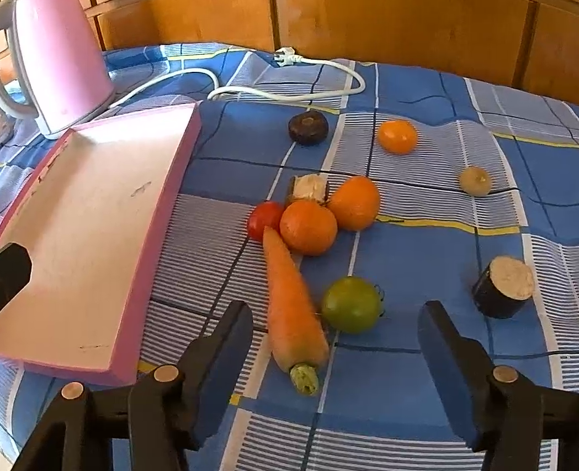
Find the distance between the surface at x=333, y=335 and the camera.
19.0 cm

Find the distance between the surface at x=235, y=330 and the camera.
10.0 cm

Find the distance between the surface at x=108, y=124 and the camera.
35.5 cm

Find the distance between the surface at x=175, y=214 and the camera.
27.3 cm

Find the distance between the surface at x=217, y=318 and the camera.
20.3 cm

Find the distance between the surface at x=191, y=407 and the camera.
6.9 cm

